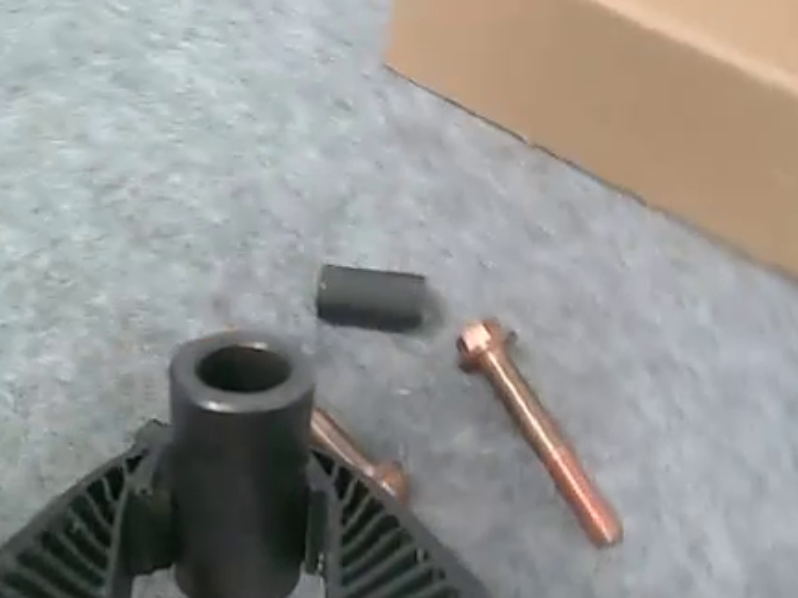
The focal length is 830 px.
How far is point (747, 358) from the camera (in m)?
0.283
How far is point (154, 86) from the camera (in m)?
0.331
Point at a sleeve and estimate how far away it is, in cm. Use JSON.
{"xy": [237, 434], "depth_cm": 10.4}
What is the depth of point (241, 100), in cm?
32.9
